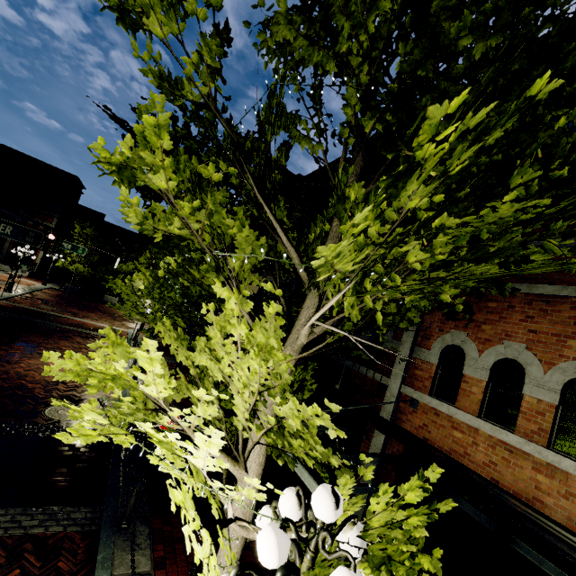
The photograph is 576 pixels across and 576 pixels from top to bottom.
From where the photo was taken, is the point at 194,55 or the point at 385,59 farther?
the point at 385,59

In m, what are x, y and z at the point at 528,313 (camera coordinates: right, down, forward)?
(4.16, 0.44, 4.98)

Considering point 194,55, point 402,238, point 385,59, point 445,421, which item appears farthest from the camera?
point 445,421

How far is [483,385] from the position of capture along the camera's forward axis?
5.19 m

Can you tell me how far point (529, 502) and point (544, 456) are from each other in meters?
0.71

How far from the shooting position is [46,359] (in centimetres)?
285

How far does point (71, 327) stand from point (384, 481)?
65.2 ft

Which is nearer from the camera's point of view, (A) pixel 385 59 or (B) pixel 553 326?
(A) pixel 385 59

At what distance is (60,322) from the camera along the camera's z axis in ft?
60.3

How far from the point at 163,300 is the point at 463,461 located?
8.29 metres

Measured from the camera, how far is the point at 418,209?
7.09ft

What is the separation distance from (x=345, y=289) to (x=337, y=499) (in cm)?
160

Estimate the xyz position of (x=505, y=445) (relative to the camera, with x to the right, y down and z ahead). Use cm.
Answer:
(351, 255, 466)

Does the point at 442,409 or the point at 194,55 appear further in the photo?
the point at 442,409

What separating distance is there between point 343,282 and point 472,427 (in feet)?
14.9

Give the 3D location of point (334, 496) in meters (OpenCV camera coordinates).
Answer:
(0.35, 1.59, 2.20)

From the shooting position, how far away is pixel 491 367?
5.19 m

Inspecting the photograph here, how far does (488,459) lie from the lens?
15.7 feet

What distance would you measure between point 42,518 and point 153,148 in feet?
22.9

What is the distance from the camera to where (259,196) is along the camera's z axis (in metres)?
3.24

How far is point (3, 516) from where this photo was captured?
203 inches

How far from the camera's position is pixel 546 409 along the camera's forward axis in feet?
14.4

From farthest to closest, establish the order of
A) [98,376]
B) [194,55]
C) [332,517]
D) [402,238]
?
[98,376] → [194,55] → [332,517] → [402,238]
